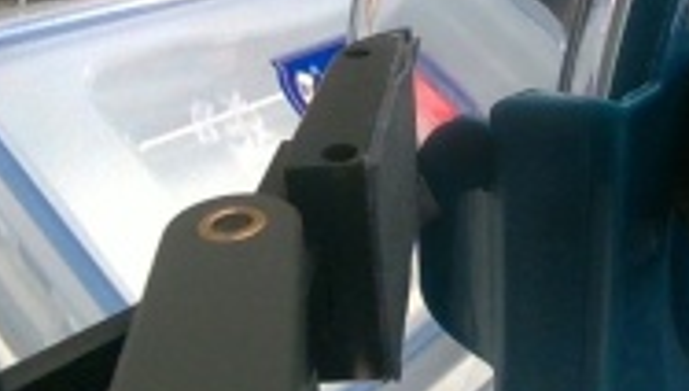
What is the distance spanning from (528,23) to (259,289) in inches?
2.72

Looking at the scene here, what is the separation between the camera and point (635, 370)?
122 mm

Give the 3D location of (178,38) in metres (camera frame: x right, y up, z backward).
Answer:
(-0.043, 0.043, -0.224)

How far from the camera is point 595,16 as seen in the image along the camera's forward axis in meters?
0.104

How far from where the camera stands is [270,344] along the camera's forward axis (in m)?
0.065

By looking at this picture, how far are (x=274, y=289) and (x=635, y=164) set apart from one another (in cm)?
5.4

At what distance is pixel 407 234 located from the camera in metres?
0.100

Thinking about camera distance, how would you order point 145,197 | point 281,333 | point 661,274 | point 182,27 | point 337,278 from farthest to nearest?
point 182,27
point 145,197
point 661,274
point 337,278
point 281,333

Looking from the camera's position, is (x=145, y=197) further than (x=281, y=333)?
Yes

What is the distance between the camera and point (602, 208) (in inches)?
4.02

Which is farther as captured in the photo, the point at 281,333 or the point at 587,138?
the point at 587,138

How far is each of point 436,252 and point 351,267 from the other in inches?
1.87

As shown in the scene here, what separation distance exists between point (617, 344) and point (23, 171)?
130mm

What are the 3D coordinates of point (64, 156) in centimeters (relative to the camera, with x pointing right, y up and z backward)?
(-6.0, 0.9, -19.0)

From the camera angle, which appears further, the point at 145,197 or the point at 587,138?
the point at 145,197

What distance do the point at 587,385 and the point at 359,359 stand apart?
0.046 m

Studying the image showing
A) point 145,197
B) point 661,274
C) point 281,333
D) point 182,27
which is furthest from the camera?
point 182,27

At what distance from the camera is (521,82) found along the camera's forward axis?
11.8 centimetres

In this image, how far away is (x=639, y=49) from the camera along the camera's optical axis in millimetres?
99

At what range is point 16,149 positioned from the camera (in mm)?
188

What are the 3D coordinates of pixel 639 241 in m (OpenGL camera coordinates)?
(0.041, -0.007, -0.108)

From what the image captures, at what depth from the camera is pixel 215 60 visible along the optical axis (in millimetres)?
223

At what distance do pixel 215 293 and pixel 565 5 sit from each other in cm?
6.8
